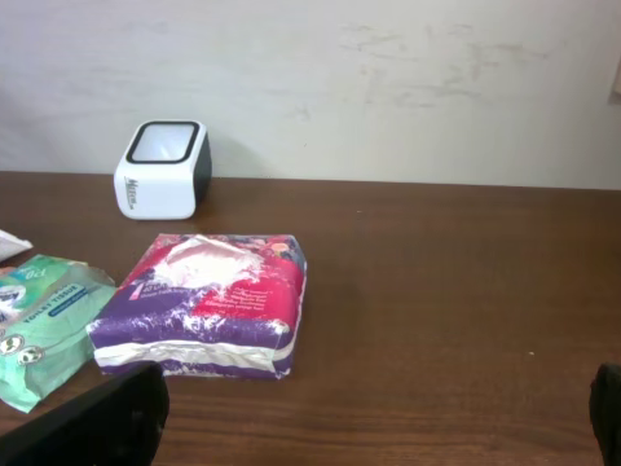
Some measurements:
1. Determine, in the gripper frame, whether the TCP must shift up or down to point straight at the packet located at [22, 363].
down
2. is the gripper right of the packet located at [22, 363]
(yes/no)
Yes.
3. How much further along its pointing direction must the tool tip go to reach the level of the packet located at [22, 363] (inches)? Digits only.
5.2
